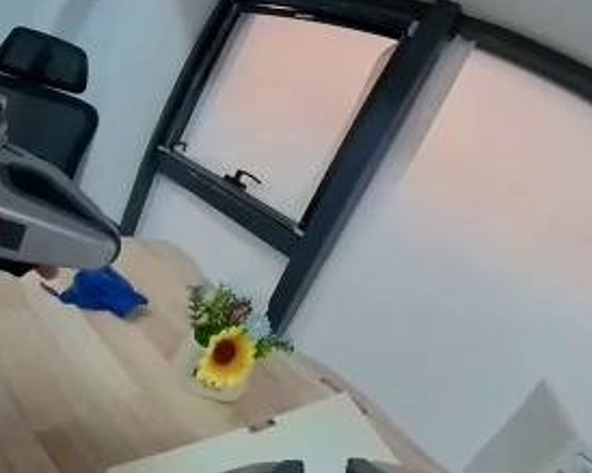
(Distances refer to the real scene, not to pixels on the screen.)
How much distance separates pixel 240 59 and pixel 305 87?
1.182 feet

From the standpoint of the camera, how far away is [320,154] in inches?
43.34

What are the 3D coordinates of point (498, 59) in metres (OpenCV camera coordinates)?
(0.590, -0.562, 0.846)

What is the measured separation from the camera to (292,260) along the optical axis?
1.027 metres

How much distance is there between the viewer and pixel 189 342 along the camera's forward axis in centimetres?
45.6

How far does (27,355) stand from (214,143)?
112.3 centimetres

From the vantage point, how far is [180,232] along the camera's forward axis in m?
1.352

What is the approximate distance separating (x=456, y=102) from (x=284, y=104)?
23.39 inches

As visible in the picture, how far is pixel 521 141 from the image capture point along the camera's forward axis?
80.8 centimetres

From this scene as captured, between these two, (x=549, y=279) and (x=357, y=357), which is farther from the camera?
(x=357, y=357)

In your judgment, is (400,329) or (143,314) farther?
(400,329)

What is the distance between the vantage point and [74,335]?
1.428 ft

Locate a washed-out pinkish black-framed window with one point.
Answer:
[584, 212]

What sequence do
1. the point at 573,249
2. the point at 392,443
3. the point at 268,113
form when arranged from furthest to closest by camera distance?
the point at 268,113
the point at 573,249
the point at 392,443

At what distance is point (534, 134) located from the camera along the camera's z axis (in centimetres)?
79.0

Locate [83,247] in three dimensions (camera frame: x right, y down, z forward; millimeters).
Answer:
(-125, 3, 176)

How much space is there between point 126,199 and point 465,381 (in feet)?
5.038

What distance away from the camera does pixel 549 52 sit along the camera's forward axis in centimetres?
73.6
